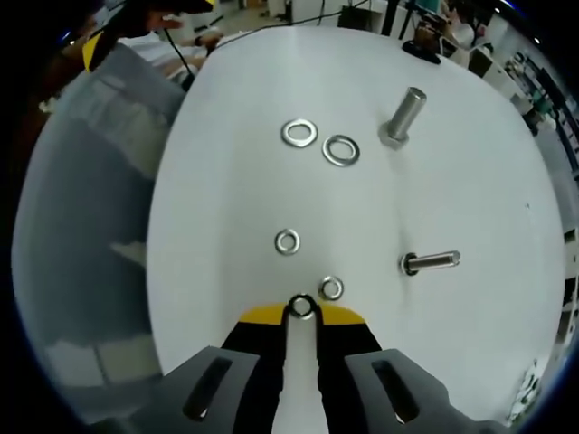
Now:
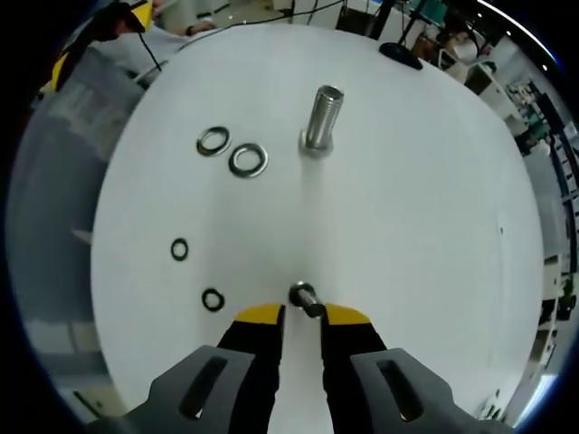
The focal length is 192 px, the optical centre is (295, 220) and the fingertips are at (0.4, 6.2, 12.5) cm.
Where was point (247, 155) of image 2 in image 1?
[339, 145]
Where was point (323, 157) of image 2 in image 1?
[401, 147]
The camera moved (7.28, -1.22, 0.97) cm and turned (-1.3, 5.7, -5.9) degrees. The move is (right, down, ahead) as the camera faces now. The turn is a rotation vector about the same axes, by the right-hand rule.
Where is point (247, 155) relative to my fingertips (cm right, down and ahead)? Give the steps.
Same point in image 1: (339, 145)
Lens distortion: too large to triangulate
Depth ≈ 15.9 cm
Right of the camera ≈ -4.3 cm
Down from the camera ≈ -5.8 cm
Offset = (right, down, depth) - fingertips = (-4.3, -5.8, 15.9) - (0.4, 6.2, 12.5) = (-4.7, -12.0, 3.4) cm
Between the fingers? no
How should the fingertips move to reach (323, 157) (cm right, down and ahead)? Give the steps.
Same point in image 1: (401, 147)
Lens distortion: too large to triangulate
Depth ≈ 16.4 cm
Right of the camera ≈ 2.5 cm
Down from the camera ≈ -5.6 cm
Offset = (right, down, depth) - fingertips = (2.5, -5.6, 16.4) - (0.4, 6.2, 12.5) = (2.1, -11.8, 3.9) cm
Between the fingers? no
